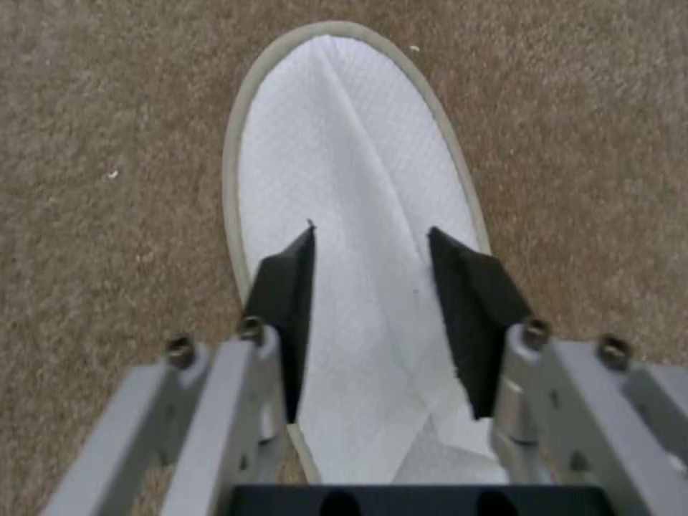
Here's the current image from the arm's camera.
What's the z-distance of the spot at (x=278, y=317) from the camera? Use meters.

0.085 meters.

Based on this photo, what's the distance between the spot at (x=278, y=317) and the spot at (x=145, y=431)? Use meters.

0.032 meters.

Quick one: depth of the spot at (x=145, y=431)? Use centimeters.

6.5 centimeters.

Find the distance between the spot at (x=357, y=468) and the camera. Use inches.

6.0 inches.

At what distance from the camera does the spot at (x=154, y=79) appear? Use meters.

0.171 meters.

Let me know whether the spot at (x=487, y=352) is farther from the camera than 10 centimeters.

No.

